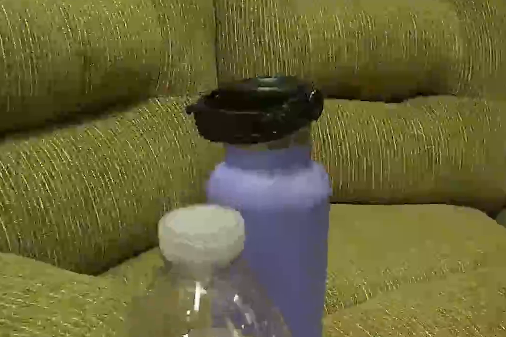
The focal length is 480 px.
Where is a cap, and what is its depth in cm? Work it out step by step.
Location: (198, 234)
Endpoints: (158, 235), (245, 235)
Size in pixels = 245 - 158 = 87 px
Physical size ~ 2.7 cm
Depth = focal length * physical size / size in pixels = 480 * 2.7 / 87 = 14.9 cm
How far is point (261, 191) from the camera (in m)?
0.252
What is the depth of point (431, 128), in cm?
91.5
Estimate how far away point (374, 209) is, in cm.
88.9
